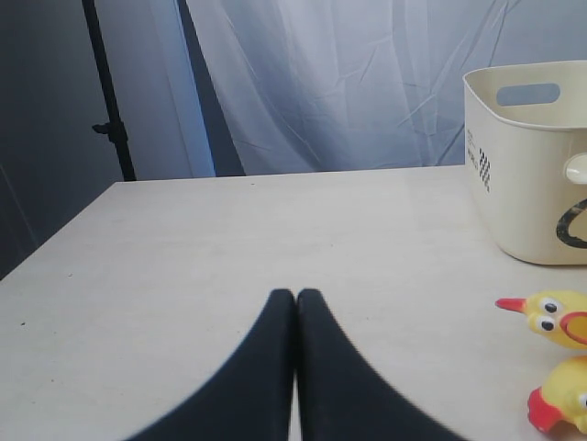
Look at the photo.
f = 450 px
camera range gap the spot at x=469, y=319 over the spot at x=554, y=405: 0.109 m
the spot at x=534, y=210/the spot at x=447, y=380 farther from lens: The spot at x=534, y=210
more distant: the spot at x=171, y=322 or the spot at x=493, y=382: The spot at x=171, y=322
range the spot at x=447, y=380 to the spot at x=40, y=384: 0.328 m
the spot at x=40, y=384 z distance from camera: 0.380 m
